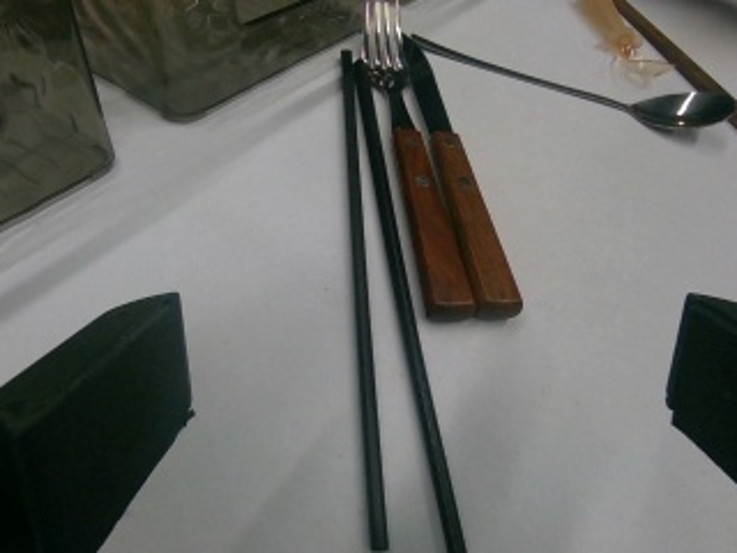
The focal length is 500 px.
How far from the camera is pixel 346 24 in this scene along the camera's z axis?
27.6 centimetres

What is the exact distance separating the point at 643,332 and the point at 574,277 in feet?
0.104

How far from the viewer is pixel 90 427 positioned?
0.063 metres

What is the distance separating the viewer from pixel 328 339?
0.161 meters

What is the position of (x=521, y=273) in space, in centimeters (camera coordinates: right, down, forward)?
(5.9, -0.1, 19.1)

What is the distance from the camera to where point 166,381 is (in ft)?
0.260

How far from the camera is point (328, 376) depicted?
15.3cm

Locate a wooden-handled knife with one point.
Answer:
(470, 217)

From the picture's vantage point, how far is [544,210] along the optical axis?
217 millimetres

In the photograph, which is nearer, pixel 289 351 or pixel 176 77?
pixel 289 351

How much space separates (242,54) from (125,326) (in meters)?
0.184

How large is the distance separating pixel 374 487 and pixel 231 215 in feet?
0.364

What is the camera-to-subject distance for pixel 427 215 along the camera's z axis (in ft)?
0.614

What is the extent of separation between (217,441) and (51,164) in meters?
0.112

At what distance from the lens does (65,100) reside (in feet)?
0.542

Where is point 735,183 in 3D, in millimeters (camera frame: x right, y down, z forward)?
(191, -49, 253)

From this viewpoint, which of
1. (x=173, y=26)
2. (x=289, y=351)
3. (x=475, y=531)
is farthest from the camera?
(x=173, y=26)

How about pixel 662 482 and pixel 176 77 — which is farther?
pixel 176 77
